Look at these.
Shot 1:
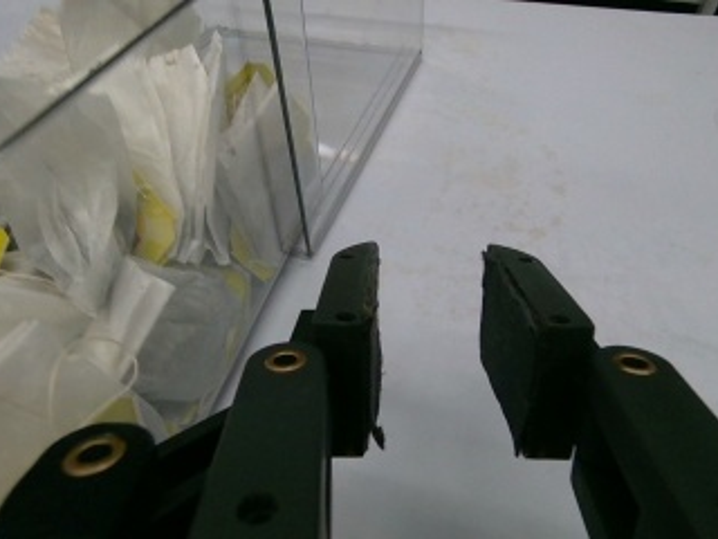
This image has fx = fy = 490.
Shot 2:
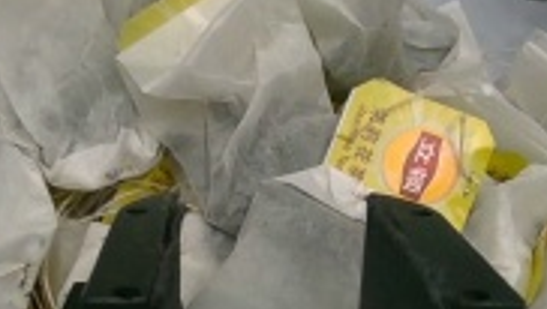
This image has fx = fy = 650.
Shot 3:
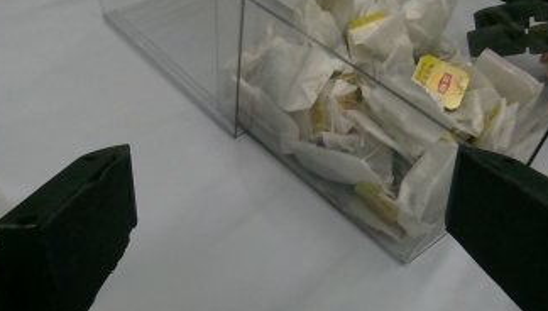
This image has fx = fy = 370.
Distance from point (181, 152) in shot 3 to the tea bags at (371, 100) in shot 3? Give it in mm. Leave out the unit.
128
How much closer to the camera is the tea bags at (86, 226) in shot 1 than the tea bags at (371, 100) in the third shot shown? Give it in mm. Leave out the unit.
81
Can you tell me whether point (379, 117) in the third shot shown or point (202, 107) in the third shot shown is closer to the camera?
point (379, 117) in the third shot shown
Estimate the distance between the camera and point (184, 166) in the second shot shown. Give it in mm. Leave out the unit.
140
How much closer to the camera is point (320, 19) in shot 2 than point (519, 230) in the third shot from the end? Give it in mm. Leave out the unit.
52
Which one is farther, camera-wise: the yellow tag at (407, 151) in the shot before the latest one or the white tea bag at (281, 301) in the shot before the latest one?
yellow tag
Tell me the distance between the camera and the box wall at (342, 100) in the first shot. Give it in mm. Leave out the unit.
272
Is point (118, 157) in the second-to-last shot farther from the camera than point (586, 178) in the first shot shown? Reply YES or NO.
NO
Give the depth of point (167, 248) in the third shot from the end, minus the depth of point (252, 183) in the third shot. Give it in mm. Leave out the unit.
-111
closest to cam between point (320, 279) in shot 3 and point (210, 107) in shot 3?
point (320, 279) in shot 3
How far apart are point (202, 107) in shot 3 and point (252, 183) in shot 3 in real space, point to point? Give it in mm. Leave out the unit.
74
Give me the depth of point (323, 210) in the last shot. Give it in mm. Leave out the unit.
234
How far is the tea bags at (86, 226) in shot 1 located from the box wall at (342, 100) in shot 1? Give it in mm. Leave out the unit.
187
